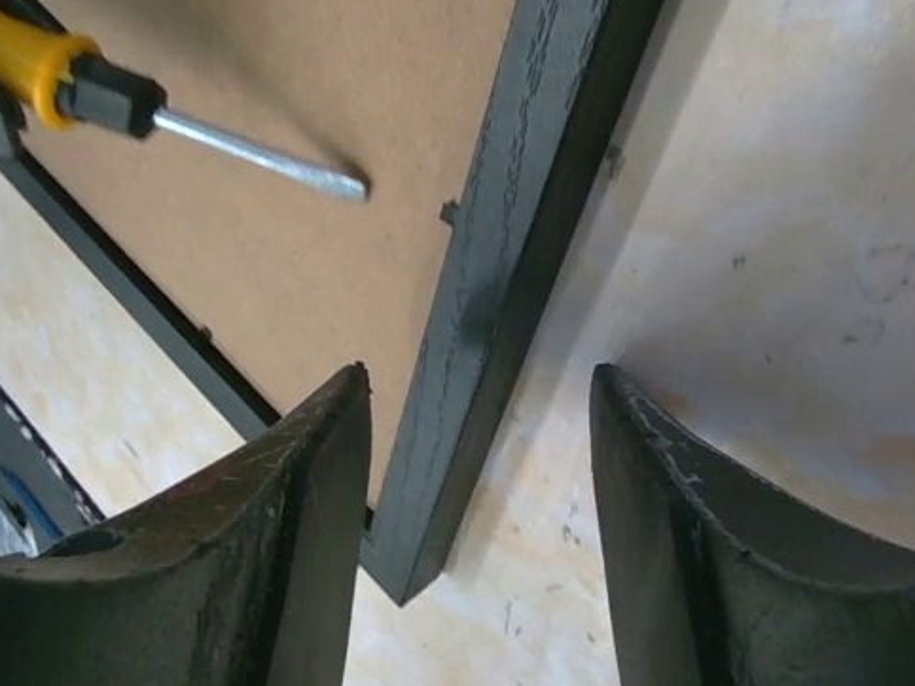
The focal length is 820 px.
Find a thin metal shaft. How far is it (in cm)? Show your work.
Pixel: (334, 182)
Endpoints: (154, 116), (365, 194)
Span in the image = √((365 − 154)² + (194 − 116)²) = 225 px
Actual span ≈ 4.6 cm
Depth = focal length × actual span / span in the image = 820 × 4.6 / 225 = 16.8 cm
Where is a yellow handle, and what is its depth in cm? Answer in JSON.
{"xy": [27, 54], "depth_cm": 15.6}
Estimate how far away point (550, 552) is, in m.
0.18
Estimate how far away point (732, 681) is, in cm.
6.3
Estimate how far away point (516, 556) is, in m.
0.19
